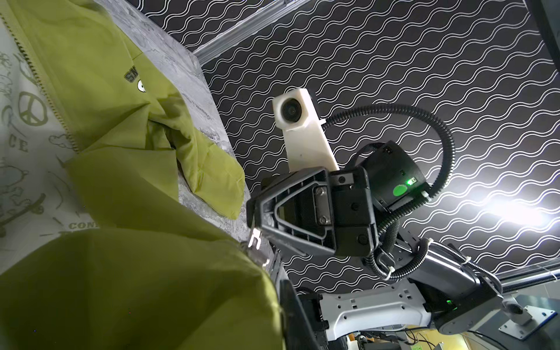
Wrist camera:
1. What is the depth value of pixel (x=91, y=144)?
0.208 meters
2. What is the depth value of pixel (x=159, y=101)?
0.307 meters
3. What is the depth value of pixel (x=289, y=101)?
0.175 meters
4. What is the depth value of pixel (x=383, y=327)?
0.368 meters
